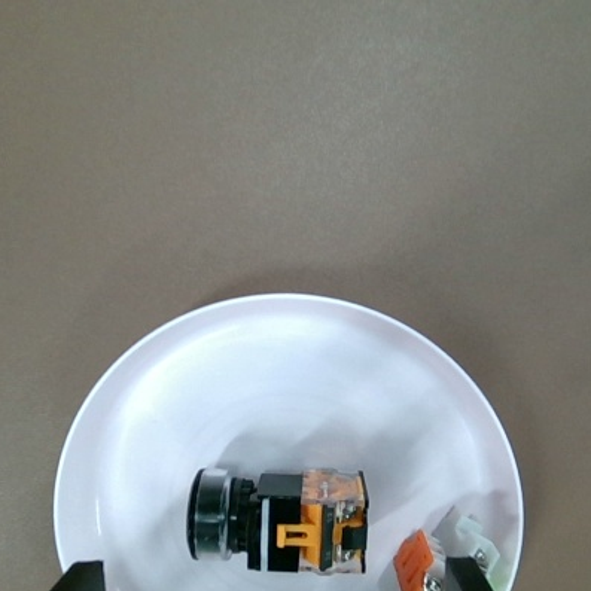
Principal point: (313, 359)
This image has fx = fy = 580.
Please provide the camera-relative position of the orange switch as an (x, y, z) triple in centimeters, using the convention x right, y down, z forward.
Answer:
-1.1, 5.9, 20.9
